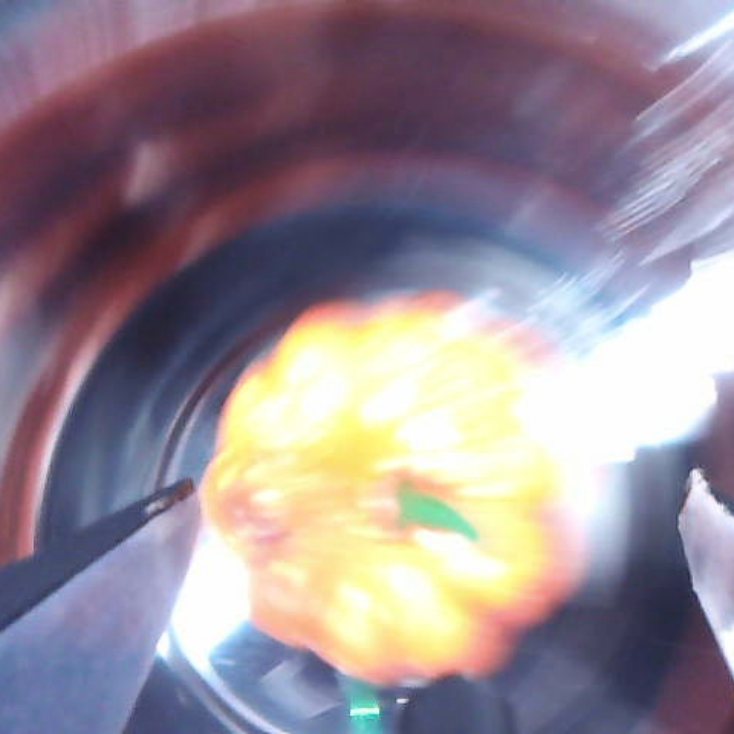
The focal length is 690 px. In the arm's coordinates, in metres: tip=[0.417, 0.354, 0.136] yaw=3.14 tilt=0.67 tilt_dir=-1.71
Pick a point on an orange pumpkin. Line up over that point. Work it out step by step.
Orange pumpkin: pixel (386, 493)
Where the gripper would land: (439, 500)
Gap right in the picture ≈ -0.011 m
Gap up in the picture ≈ 0.002 m
Picture right, in the arm's axes = (cos(yaw), sin(yaw)) = (cos(3.14), sin(3.14)) = (-1.000, 0.002)
Picture up, in the arm's axes = (-sin(yaw), cos(yaw)) = (-0.002, -1.000)
Move = gap right * picture right + gap up * picture up = -0.011 * (-1.000, 0.002) + 0.002 * (-0.002, -1.000) = (0.011, -0.002) m
New position = tip + move = (0.417, 0.354) + (0.011, -0.002) = (0.428, 0.352) m
Distance to move = sqrt(0.011^2 + (-0.002)^2) = 0.011 m
Lined up before the move (within 0.02 m)? 0.011 < 0.02, so yes
